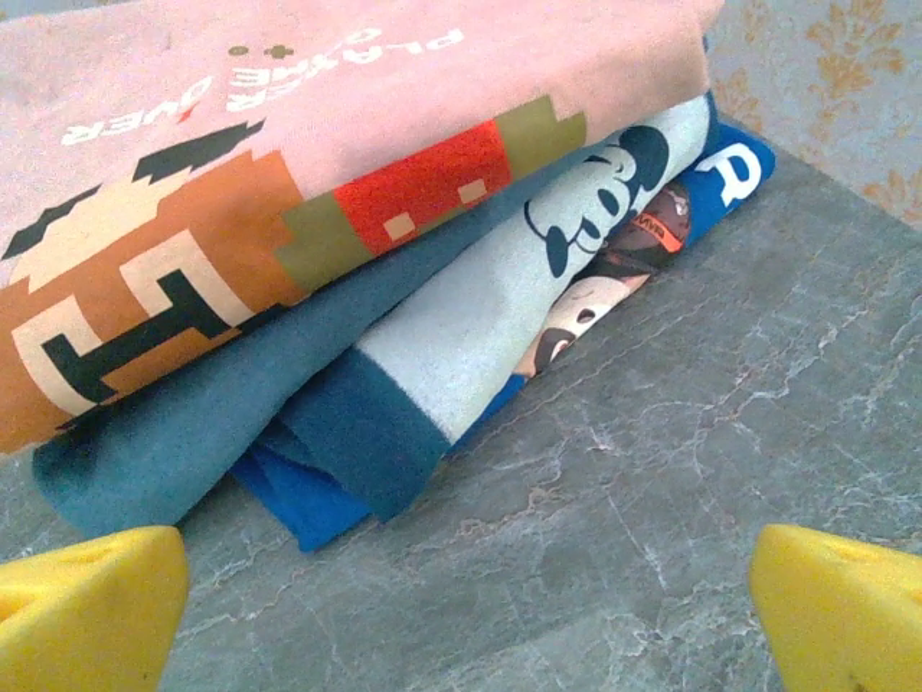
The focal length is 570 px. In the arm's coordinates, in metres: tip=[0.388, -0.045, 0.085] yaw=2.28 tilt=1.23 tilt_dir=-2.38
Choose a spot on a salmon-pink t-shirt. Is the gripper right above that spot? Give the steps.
Salmon-pink t-shirt: at (288, 130)
Spot straight below the gripper: (508, 668)
Offset right in the picture ≈ -0.042 m
Offset up in the picture ≈ 0.099 m
Picture right, in the arm's axes = (cos(yaw), sin(yaw)) = (cos(2.28), sin(2.28)) = (-0.651, 0.759)
Picture up, in the arm's axes = (-sin(yaw), cos(yaw)) = (-0.759, -0.651)
Move = offset right * picture right + offset up * picture up = -0.042 * (-0.651, 0.759) + 0.099 * (-0.759, -0.651) = (-0.048, -0.096) m
Target = tip + move = (0.388, -0.045) + (-0.048, -0.096) = (0.340, -0.141) m
Length of the move = sqrt((-0.048)^2 + (-0.096)^2) = 0.107 m
Lined up (within 0.02 m)? 0.107 >= 0.02, so no
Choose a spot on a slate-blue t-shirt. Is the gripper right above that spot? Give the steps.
Slate-blue t-shirt: at (216, 418)
Spot straight below the gripper: (508, 668)
Offset right in the picture ≈ -0.076 m
Offset up in the picture ≈ 0.054 m
Picture right, in the arm's axes = (cos(yaw), sin(yaw)) = (cos(2.28), sin(2.28)) = (-0.651, 0.759)
Picture up, in the arm's axes = (-sin(yaw), cos(yaw)) = (-0.759, -0.651)
Move = offset right * picture right + offset up * picture up = -0.076 * (-0.651, 0.759) + 0.054 * (-0.759, -0.651) = (0.008, -0.093) m
Target = tip + move = (0.388, -0.045) + (0.008, -0.093) = (0.396, -0.138) m
Length of the move = sqrt(0.008^2 + (-0.093)^2) = 0.093 m
Lined up (within 0.02 m)? 0.093 >= 0.02, so no
